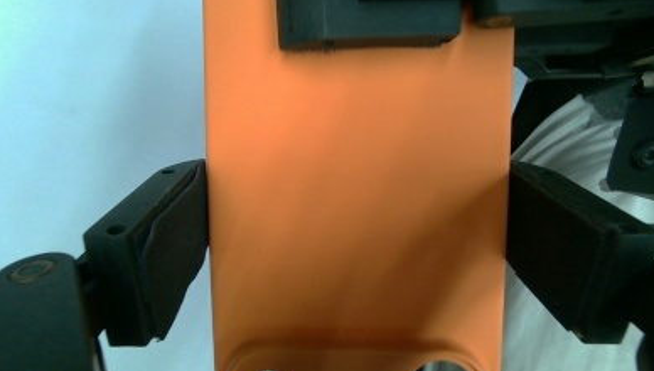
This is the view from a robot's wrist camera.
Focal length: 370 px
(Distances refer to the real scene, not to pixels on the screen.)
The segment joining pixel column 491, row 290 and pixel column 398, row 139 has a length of 42 mm.
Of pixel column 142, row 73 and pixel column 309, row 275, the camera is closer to pixel column 309, row 275.
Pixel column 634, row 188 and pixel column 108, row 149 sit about 210 mm from each other.
